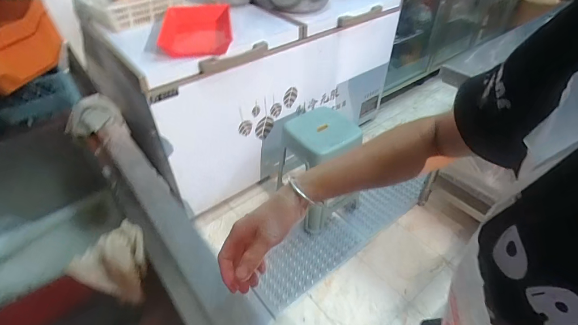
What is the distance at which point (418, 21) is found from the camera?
2272mm

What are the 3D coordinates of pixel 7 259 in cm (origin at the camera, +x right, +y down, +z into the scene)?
(-76.7, 26.3, 88.1)

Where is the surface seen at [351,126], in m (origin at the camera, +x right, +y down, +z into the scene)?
(0.273, -0.158, 1.426)

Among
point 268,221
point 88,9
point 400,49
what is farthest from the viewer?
point 400,49

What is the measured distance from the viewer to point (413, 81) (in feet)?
7.80

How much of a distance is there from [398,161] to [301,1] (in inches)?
45.88

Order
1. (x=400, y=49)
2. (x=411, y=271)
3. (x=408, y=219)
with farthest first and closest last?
(x=400, y=49), (x=408, y=219), (x=411, y=271)

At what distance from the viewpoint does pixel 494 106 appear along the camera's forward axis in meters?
0.27

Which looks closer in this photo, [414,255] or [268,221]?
[268,221]

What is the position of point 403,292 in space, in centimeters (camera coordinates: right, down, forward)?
(48.2, 54.6, 136.0)

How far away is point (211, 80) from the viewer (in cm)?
118.6

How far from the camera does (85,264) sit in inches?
22.05

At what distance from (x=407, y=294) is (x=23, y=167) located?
1415mm

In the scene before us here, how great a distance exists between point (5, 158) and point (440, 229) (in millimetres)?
1691

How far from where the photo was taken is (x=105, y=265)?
0.57 m

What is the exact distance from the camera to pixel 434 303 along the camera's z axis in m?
1.34

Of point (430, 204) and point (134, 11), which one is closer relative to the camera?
point (134, 11)

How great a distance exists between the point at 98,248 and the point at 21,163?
534 millimetres

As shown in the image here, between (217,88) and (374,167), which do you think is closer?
(374,167)

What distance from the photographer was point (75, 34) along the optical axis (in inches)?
49.98

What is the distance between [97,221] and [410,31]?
84.55 inches

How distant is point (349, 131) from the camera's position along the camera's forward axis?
4.661 feet

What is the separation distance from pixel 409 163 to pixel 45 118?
0.96 metres
